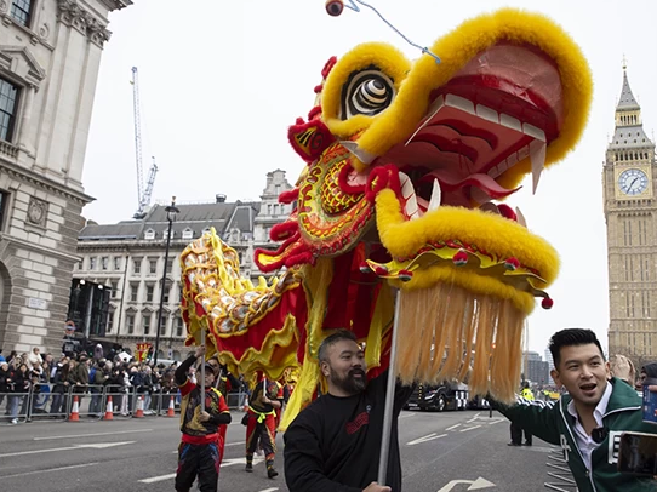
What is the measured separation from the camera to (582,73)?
237cm

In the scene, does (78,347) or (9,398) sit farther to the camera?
(78,347)

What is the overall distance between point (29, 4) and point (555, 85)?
22.2m

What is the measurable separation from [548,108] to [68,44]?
22593 millimetres

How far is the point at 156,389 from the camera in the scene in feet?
63.0

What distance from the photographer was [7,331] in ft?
61.6

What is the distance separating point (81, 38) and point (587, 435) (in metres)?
23.6

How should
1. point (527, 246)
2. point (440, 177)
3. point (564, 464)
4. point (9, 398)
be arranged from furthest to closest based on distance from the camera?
point (9, 398) → point (564, 464) → point (440, 177) → point (527, 246)

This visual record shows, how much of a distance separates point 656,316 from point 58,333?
7651cm

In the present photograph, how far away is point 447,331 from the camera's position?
7.02 ft

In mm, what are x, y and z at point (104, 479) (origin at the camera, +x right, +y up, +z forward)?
(-2595, -2713, 7060)

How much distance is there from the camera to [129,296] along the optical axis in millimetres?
55136

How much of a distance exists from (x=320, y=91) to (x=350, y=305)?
1304 mm

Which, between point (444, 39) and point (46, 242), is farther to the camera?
point (46, 242)

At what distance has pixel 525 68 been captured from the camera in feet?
7.66

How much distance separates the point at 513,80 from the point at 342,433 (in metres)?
1.51

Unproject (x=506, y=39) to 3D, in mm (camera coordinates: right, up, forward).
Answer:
(670, 779, 2272)

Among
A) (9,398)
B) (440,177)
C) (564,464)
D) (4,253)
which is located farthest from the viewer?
(4,253)

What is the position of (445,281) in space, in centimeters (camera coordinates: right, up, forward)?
(42, -13, 215)

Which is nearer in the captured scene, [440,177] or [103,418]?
[440,177]

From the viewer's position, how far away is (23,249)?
19.5 metres

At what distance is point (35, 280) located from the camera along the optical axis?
1990cm

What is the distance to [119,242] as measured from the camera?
56.2 m
